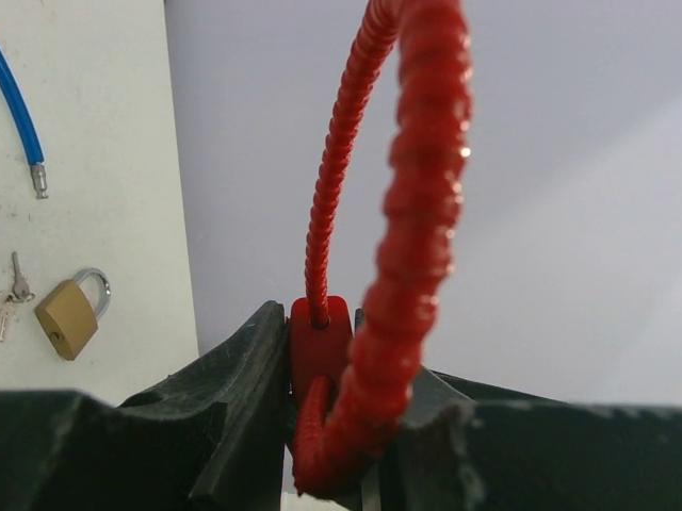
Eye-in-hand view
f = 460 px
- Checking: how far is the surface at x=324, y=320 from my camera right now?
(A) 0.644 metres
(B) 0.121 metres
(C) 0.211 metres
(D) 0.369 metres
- B
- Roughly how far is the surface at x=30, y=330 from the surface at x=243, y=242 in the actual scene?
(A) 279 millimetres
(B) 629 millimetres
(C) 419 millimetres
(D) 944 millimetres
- C
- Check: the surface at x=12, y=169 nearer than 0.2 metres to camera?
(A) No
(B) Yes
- A
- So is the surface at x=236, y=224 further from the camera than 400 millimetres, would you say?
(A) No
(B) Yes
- B
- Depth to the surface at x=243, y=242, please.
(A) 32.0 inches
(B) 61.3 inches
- A
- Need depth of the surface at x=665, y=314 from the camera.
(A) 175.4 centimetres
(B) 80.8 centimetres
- B
